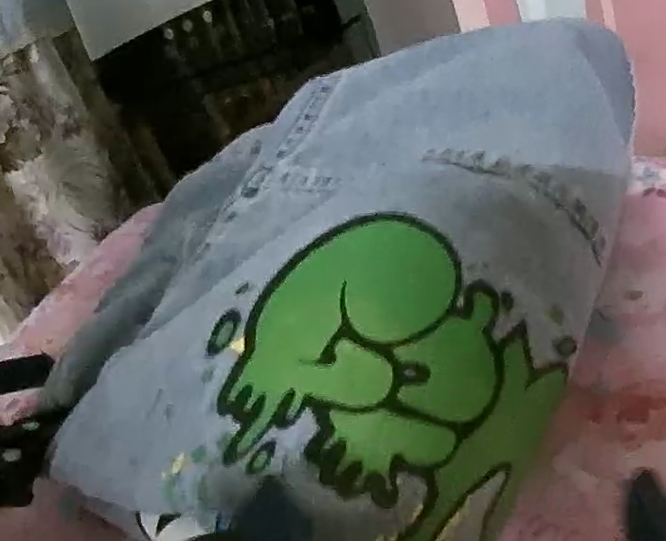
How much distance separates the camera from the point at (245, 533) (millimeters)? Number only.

92

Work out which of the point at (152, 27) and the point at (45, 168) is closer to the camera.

point at (152, 27)

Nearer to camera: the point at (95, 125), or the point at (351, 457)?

point at (351, 457)

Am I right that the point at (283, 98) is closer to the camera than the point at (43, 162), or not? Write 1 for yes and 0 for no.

1

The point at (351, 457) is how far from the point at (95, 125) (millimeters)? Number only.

799

